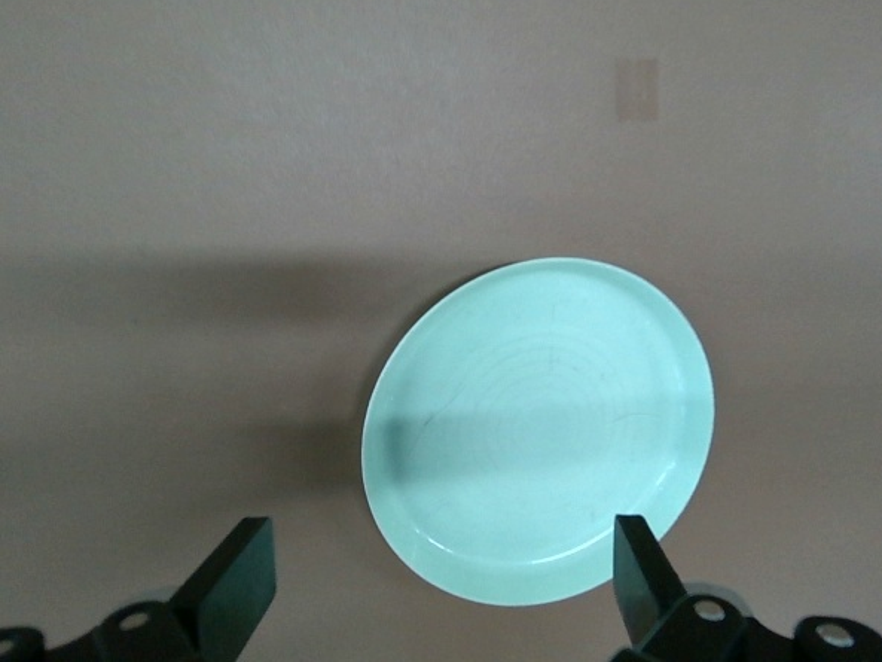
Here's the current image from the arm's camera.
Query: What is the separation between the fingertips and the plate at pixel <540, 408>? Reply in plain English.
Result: The gap from the gripper tips to the plate at pixel <540, 408> is around 5.6 inches.
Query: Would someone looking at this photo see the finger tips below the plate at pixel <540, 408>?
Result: Yes.
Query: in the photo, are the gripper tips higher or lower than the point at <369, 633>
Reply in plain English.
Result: In the photo, the gripper tips appear higher than the point at <369, 633>.
